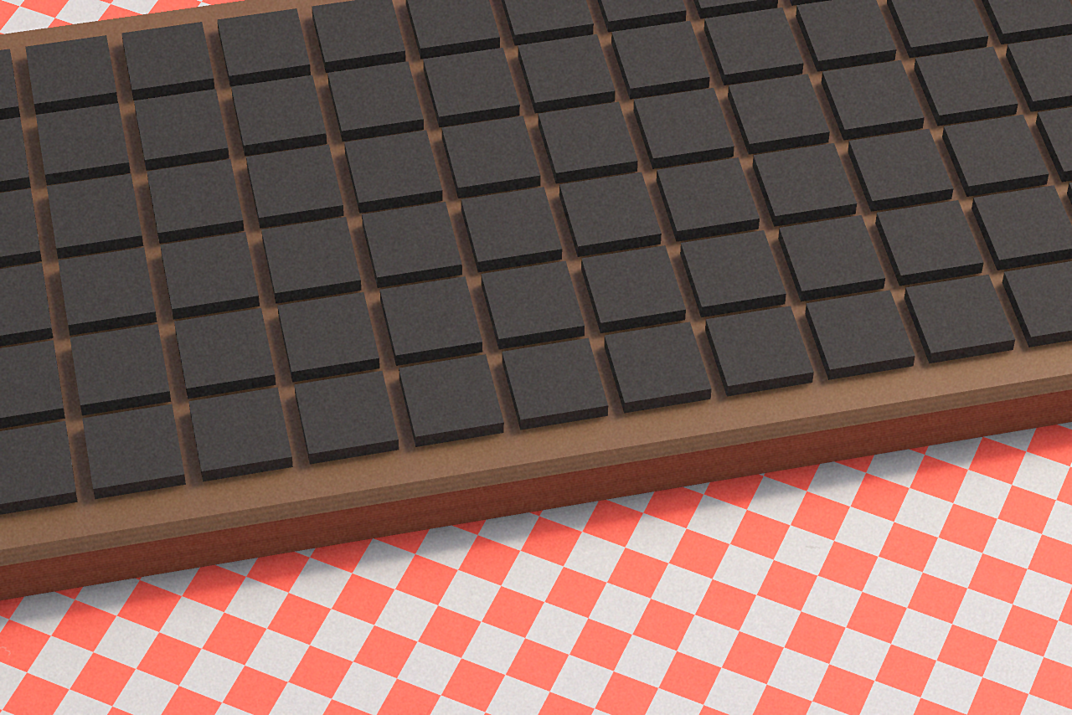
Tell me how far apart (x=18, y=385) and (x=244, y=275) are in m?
0.05

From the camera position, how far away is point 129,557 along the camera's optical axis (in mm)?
527

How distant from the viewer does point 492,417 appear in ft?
1.76

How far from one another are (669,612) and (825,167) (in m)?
0.10

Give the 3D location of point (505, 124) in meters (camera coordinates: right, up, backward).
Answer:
(-0.006, 0.045, -0.583)

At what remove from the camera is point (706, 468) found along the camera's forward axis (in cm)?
54.4

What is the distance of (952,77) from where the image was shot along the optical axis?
0.59 meters

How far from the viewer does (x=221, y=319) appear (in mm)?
551

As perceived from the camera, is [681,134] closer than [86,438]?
No

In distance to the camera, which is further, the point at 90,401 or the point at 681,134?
the point at 681,134

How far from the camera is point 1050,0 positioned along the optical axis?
606 mm

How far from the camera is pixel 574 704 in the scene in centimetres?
51.9

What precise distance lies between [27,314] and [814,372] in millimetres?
144

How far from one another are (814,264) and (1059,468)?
0.06 meters

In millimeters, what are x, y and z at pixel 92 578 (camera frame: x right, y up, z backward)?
(-78, -39, -530)

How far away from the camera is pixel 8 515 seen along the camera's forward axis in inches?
20.70

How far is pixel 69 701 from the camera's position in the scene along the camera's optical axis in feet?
1.70

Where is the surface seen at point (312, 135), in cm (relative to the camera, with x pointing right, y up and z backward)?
(-4.3, 4.3, -58.0)

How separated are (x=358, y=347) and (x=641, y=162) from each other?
7.2 cm

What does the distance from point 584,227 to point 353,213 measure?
4.4cm
